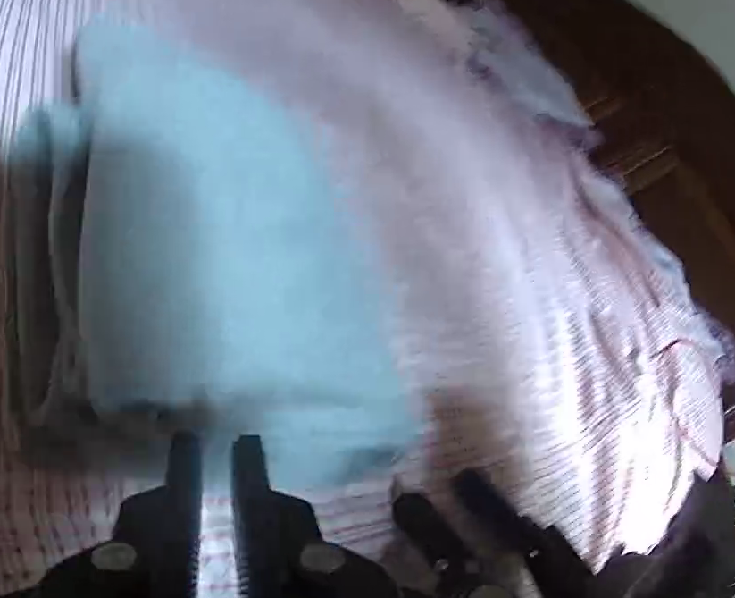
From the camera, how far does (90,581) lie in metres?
0.066

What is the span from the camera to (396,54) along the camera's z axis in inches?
32.35

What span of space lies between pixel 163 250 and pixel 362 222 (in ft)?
0.708

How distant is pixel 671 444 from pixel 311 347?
2.612 feet

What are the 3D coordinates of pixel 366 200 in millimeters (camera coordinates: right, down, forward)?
(1, -73, 409)

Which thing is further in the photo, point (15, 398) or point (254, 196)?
point (254, 196)

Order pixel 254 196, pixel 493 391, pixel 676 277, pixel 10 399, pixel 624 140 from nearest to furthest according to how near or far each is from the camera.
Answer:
pixel 10 399 < pixel 254 196 < pixel 493 391 < pixel 676 277 < pixel 624 140

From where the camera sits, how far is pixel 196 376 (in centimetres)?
16.1

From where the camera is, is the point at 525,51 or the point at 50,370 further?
the point at 525,51

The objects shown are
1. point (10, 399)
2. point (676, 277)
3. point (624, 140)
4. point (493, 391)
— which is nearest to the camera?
point (10, 399)

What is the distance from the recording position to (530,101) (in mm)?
1385

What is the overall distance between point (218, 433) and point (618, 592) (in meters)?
0.170

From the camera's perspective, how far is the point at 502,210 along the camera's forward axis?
0.681 m

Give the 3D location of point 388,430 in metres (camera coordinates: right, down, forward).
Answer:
(0.010, 0.052, 0.217)

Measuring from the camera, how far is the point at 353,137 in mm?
466

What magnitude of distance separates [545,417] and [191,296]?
0.348 metres

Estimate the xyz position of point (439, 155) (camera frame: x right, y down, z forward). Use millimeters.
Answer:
(89, -163, 622)

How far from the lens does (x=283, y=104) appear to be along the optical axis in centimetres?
41.1

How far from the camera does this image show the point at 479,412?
0.359 metres

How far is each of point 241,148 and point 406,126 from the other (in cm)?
38.4

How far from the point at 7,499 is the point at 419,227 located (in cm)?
37.7

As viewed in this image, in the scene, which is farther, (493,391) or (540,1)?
(540,1)

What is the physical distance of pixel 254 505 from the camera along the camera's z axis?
9.9 centimetres
